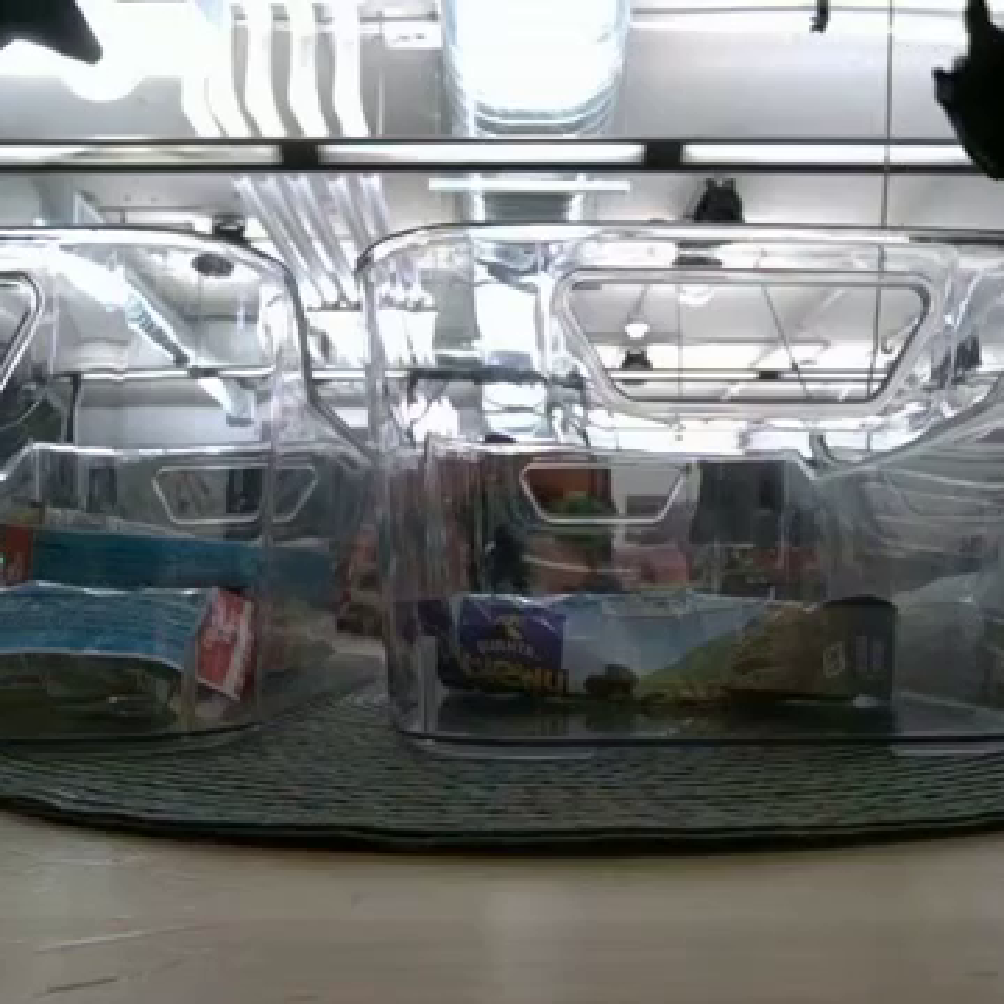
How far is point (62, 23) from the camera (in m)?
0.454
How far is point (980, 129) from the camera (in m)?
0.343
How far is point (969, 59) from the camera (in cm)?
32.2
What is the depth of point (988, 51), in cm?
31.8
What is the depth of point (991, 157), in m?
0.360
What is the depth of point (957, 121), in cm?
34.4
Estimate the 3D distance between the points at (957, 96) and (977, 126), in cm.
1.4
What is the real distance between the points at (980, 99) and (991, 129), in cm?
1.4
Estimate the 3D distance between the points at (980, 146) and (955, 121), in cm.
1.6
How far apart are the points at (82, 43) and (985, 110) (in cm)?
42.0
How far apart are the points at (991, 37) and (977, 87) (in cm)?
1.7
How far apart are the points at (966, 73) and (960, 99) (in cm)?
2.0
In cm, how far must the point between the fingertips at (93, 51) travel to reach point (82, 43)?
0.7
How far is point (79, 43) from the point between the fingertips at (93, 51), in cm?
0.8
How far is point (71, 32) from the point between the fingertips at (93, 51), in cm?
1.3
